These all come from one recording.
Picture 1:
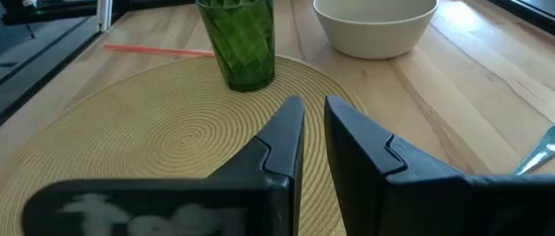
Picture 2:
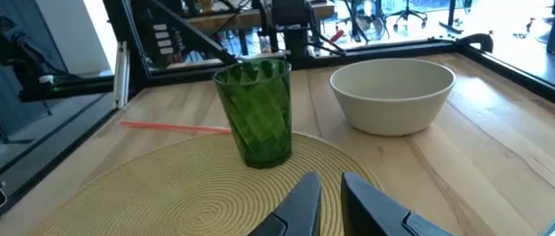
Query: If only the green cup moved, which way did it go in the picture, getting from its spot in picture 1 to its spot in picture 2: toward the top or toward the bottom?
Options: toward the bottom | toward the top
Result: toward the bottom
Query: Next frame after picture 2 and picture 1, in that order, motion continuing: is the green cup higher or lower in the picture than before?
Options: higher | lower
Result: higher
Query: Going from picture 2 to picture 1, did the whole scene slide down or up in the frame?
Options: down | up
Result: up
